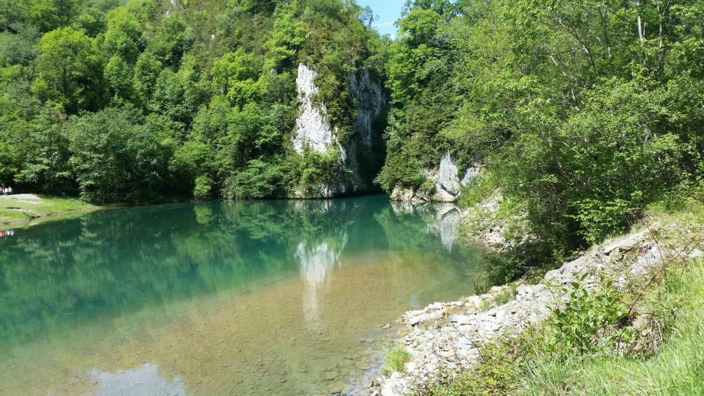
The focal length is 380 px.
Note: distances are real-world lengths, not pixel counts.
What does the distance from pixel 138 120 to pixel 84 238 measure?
30223 mm

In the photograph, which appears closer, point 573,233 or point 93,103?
point 573,233

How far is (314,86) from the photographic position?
4828 centimetres

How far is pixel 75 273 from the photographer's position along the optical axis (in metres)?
17.0

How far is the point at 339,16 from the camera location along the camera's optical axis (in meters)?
56.2

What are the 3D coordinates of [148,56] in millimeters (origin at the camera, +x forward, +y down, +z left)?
(59688, -22439, 32324)

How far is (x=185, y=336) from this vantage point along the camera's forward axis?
9805 millimetres

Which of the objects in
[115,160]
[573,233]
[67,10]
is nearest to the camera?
[573,233]

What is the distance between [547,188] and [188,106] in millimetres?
54193

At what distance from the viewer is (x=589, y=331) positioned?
3.80 meters

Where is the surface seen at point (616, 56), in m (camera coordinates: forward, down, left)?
(11.10, -4.17, -7.82)

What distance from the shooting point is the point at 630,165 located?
28.5ft

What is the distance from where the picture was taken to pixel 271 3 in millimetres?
61219

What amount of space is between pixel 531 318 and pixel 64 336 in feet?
38.3

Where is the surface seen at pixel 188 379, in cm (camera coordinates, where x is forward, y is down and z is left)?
(783, 378, 341)

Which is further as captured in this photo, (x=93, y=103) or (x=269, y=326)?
(x=93, y=103)

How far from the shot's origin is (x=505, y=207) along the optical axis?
10.9 metres

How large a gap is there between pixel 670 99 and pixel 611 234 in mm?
3460

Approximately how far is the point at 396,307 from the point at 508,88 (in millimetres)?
7070

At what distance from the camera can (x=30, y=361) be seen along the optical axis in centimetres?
893

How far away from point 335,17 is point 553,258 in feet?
177

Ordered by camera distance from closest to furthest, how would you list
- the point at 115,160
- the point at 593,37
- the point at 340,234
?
the point at 593,37
the point at 340,234
the point at 115,160
